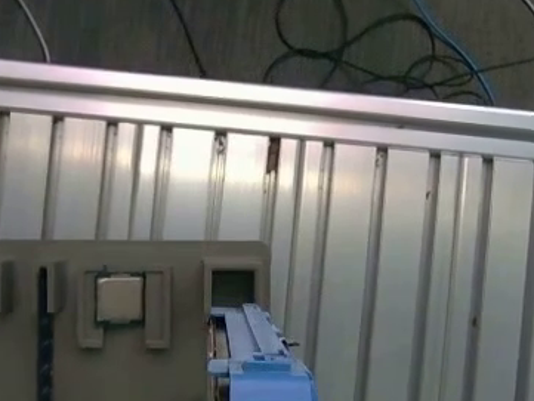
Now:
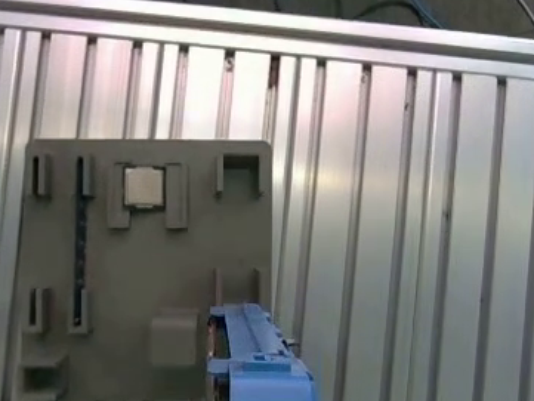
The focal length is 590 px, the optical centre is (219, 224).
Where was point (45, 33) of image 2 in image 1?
[2, 111]
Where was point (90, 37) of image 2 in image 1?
[56, 116]
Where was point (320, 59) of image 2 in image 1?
[327, 141]
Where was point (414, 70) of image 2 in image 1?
[438, 153]
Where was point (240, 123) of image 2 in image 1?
[233, 218]
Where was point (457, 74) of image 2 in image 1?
[488, 158]
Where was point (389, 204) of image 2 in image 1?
[407, 313]
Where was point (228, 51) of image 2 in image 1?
[219, 131]
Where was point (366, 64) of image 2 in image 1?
[381, 146]
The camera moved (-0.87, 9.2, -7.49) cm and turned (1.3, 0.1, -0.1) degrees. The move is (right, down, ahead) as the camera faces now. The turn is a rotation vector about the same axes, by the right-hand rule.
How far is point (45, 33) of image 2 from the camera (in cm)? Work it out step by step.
Match in image 1: (2, 111)
Lens distortion: small
Without the rotation = (2, 111) rotated by (-1.3, -0.1, 0.1) degrees = (2, 124)
Disparity in y = 124 − 33 = 91 px
Pixels from centre = 124 − 224 = -100 px
Depth = (focal length × move down − pixels from centre × move ahead) / disparity = (590 × 9.2 − (-100) × (-7.49)) / 91 = (5428 − 749) / 91 = 4679 / 91 = 51.4 cm
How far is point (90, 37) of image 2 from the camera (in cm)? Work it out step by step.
Match in image 1: (56, 116)
Lens distortion: small
Without the rotation = (56, 116) rotated by (-1.3, -0.1, 0.1) degrees = (56, 129)
Disparity in y = 129 − 37 = 92 px
Pixels from centre = 129 − 224 = -95 px
Depth = (focal length × move down − pixels from centre × move ahead) / disparity = (590 × 9.2 − (-95) × (-7.49)) / 92 = (5428 − 711.55) / 92 = 4716.45 / 92 = 51.3 cm
